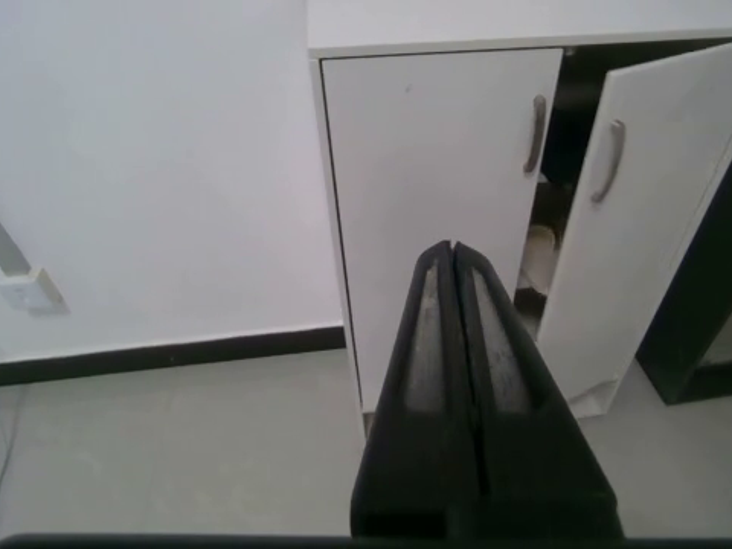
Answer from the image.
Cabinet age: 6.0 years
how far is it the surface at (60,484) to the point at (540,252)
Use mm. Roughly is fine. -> 987 mm.
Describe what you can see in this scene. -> A white two-door cabinet stands against a white wall with a dark baseboard, and its right door is partly open, showing a few items inside. The floor is pale, and a white electrical fitting is low on the wall at the left. A pair of dark gripper fingers reaches up from the bottom of the view.
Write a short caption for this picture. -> A dark gripper points toward a white cabinet with one door ajar.
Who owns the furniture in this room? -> The photo doesn't show who owns the furniture, so I can't tell.
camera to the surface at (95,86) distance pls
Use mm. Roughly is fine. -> 753 mm.
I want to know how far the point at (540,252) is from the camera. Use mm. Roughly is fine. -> 801 mm.
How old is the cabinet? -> The cabinet is 6.0 years old.
